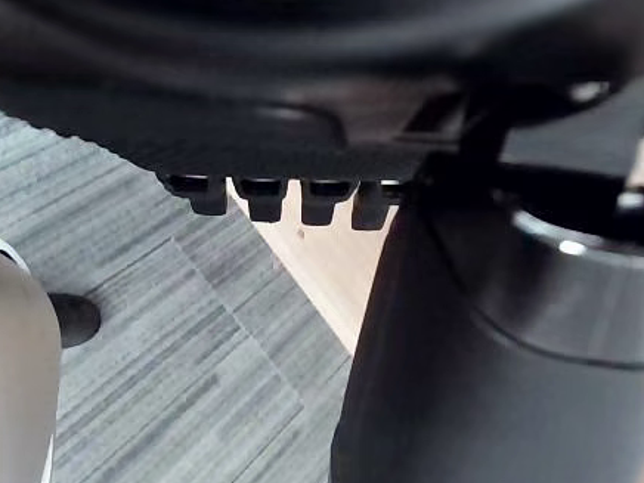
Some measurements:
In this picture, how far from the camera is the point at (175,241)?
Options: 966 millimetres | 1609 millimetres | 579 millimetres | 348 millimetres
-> 579 millimetres
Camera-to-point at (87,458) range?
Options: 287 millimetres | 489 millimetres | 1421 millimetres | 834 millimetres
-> 489 millimetres
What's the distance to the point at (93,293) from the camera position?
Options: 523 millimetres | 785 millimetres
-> 523 millimetres
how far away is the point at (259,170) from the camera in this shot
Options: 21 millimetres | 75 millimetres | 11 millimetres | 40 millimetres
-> 75 millimetres
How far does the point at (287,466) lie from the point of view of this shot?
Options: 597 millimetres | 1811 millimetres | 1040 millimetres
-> 597 millimetres
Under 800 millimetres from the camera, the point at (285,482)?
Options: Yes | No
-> Yes
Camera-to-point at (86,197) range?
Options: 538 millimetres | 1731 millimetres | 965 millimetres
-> 538 millimetres
